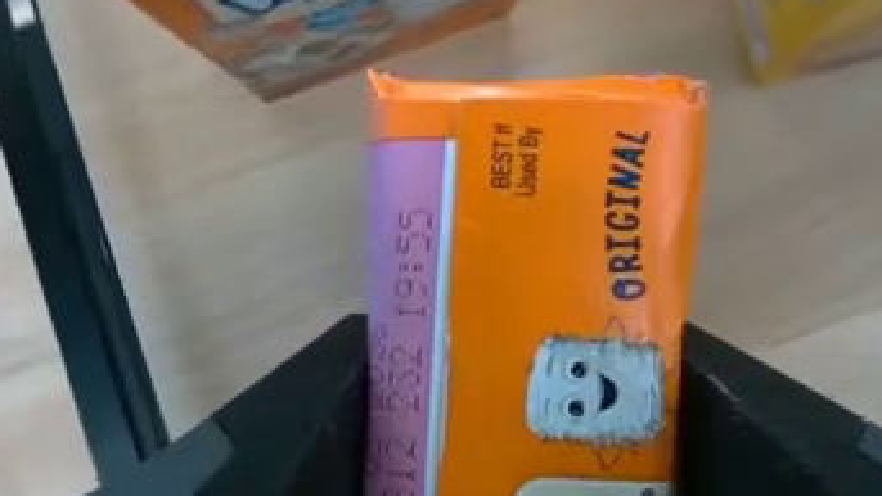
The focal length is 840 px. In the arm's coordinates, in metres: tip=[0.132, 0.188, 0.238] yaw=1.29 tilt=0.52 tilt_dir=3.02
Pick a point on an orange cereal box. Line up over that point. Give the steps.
Orange cereal box: pixel (533, 176)
Where the gripper would land: (521, 355)
Error right in the image ≈ 0.001 m
Error up in the image ≈ 0.018 m
Image right, in the arm's axes = (cos(yaw), sin(yaw)) = (cos(1.29), sin(1.29)) = (0.277, 0.961)
Image up, in the arm's axes = (-sin(yaw), cos(yaw)) = (-0.961, 0.277)
Move = error right · image right + error up · image up = 0.001 · (0.277, 0.961) + 0.018 · (-0.961, 0.277) = (-0.017, 0.006) m
New position = tip + move = (0.132, 0.188) + (-0.017, 0.006) = (0.115, 0.194) m
Length of the move = √((-0.017)² + 0.006²) = 0.018 m
Lined up already (within 0.02 m)? 0.018 < 0.02, so yes
